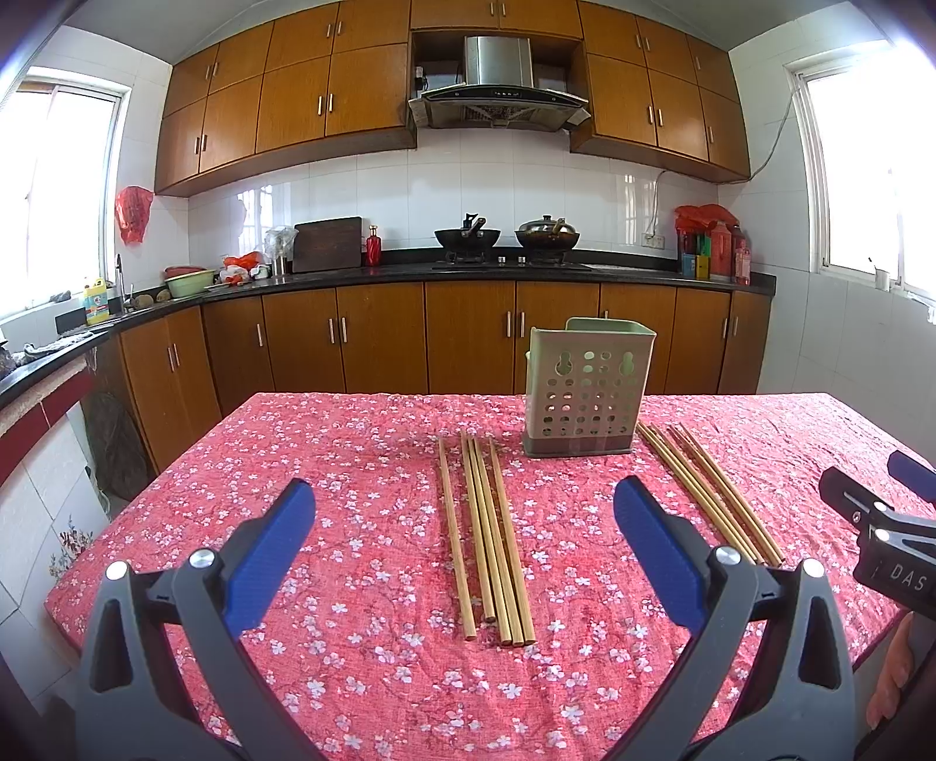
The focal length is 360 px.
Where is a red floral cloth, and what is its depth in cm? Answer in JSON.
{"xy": [358, 645], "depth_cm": 16.7}
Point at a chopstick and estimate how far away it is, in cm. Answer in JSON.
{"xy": [495, 463], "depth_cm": 35.5}
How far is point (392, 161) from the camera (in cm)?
167.5
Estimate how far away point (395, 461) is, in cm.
36.6
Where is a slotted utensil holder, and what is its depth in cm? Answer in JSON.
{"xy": [586, 371], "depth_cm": 33.8}
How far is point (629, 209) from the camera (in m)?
1.791
